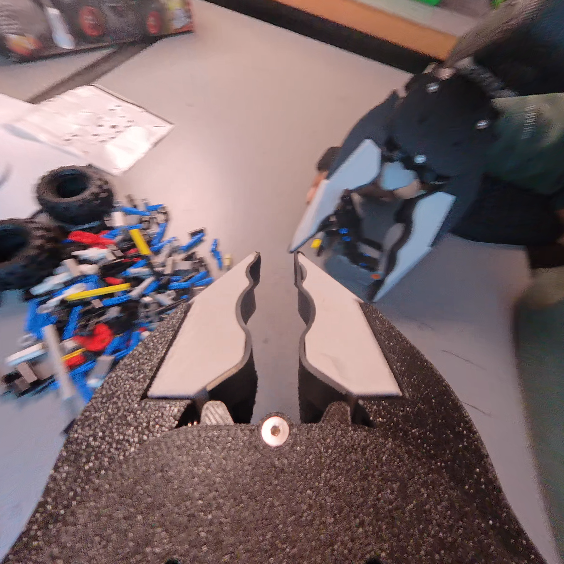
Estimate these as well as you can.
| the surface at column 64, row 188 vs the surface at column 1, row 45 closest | surface at column 64, row 188 |
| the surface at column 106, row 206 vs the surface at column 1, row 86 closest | surface at column 106, row 206 |
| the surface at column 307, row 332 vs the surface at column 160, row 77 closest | surface at column 307, row 332 |
